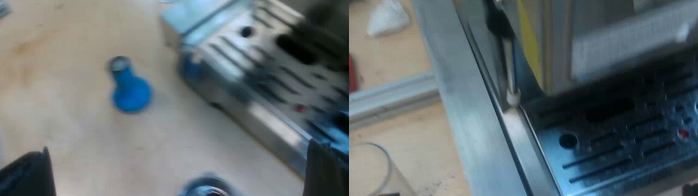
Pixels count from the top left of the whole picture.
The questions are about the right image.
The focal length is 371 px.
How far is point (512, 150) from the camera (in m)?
0.378
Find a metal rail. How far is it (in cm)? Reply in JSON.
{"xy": [465, 115], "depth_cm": 39.8}
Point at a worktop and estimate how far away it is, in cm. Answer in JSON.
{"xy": [422, 176], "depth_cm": 42.2}
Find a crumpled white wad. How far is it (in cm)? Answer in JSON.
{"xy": [386, 16], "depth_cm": 50.8}
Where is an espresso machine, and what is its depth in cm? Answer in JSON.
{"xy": [625, 29], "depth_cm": 18.2}
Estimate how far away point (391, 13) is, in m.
0.509
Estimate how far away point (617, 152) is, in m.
0.367
